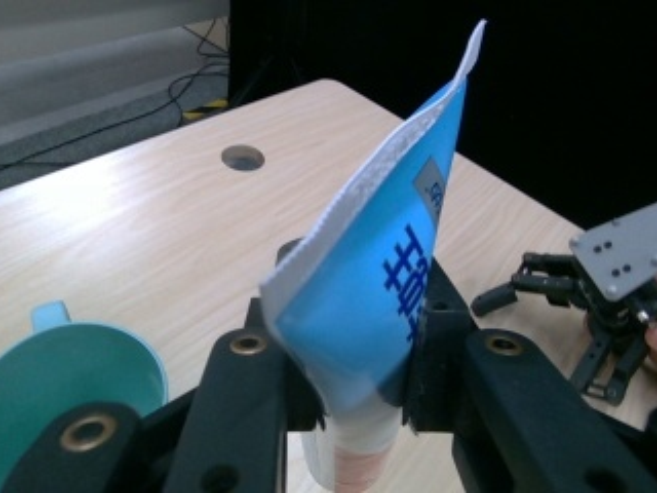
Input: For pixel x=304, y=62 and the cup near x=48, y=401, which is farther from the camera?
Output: pixel x=304, y=62
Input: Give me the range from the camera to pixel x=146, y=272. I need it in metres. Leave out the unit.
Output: 0.370
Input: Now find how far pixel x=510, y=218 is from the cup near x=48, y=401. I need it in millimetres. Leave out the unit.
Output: 496
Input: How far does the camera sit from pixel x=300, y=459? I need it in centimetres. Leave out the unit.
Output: 29.7
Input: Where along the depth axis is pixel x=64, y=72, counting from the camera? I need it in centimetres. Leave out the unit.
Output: 161.5
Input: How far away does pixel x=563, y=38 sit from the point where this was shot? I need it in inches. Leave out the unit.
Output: 36.6
